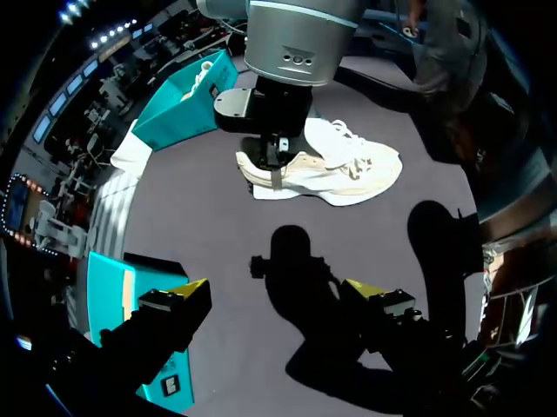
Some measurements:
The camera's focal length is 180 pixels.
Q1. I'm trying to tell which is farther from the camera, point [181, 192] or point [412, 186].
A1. Between point [181, 192] and point [412, 186], the one lying at greater depth is point [181, 192].

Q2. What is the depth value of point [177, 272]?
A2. The range from the camera to point [177, 272] is 36 cm.

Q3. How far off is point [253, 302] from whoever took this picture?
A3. The depth at point [253, 302] is 30 cm.

